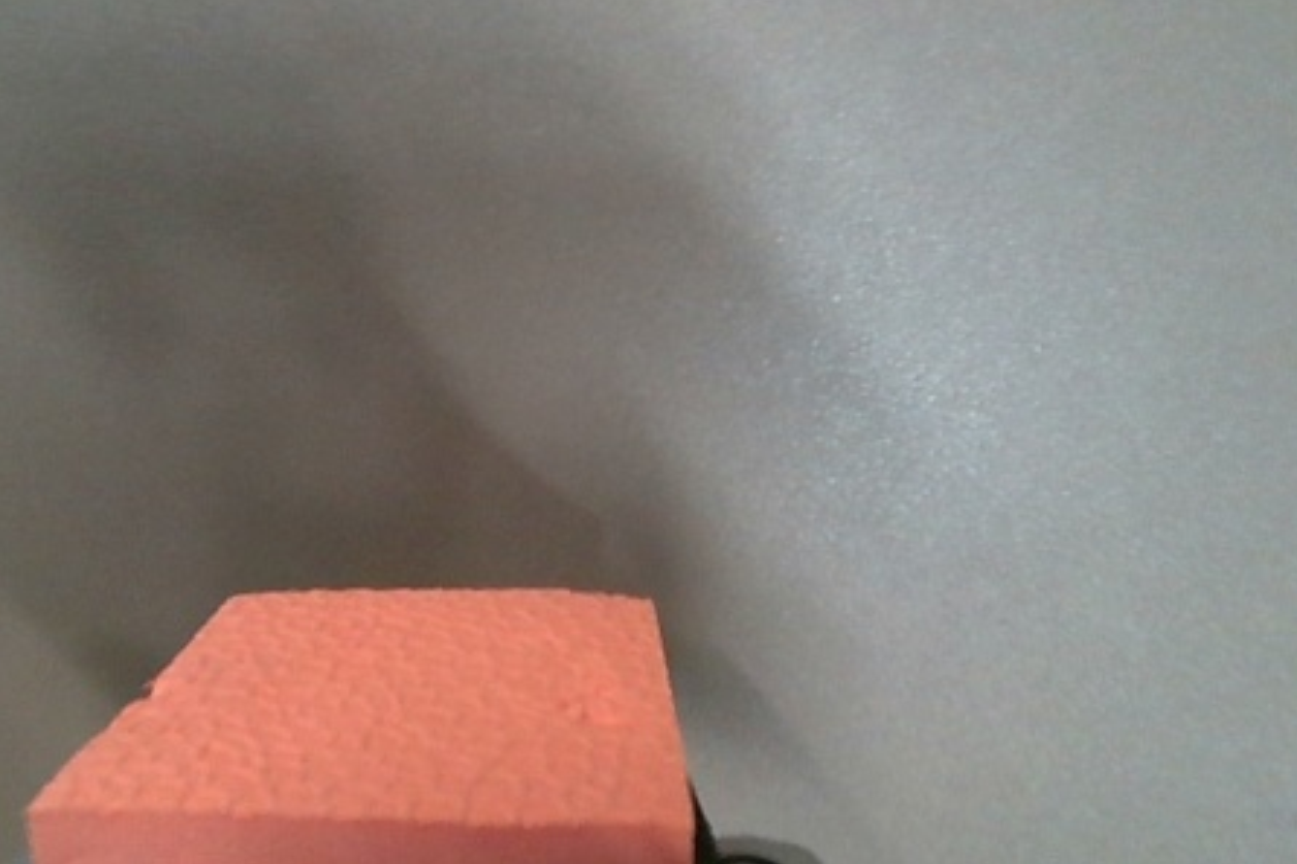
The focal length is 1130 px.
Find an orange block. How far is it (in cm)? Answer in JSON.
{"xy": [388, 821], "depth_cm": 10.2}
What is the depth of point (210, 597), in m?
0.185
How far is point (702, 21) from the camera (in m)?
0.165
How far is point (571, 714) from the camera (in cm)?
12.3
